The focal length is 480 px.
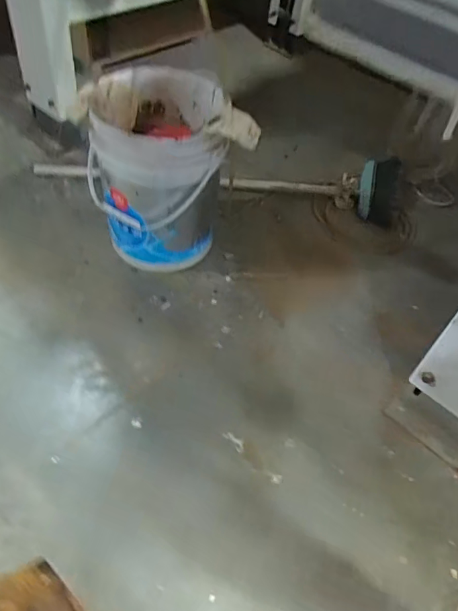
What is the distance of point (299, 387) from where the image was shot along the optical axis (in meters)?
1.027

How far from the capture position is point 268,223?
1.413m

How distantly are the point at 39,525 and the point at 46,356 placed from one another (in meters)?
0.326

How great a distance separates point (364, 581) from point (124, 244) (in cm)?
84.8

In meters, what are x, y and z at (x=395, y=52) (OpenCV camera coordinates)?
(0.216, -0.328, 0.627)

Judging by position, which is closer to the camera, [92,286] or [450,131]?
[450,131]

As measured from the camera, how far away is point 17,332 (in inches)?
39.46

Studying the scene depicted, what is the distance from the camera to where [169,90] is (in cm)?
111.7

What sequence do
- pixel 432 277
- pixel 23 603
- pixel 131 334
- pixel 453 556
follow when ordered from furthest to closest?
pixel 432 277 > pixel 131 334 > pixel 453 556 > pixel 23 603

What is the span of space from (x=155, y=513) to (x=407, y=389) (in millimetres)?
562

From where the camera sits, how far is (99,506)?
0.809 m

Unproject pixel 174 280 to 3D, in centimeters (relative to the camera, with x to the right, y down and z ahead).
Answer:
(-13.1, -6.0, 116.2)

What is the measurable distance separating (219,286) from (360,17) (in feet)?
2.171

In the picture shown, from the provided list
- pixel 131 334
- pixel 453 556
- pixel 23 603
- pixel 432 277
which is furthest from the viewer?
pixel 432 277

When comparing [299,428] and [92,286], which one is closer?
[299,428]

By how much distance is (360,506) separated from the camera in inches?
33.54

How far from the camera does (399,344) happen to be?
1124 millimetres

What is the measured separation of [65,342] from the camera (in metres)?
1.012

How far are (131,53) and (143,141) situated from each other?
41.88 inches

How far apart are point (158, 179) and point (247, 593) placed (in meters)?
0.764

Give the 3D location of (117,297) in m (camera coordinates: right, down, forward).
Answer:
(-0.255, -0.019, 1.112)

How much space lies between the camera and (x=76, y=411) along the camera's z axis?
91.4 cm

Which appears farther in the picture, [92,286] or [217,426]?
[92,286]
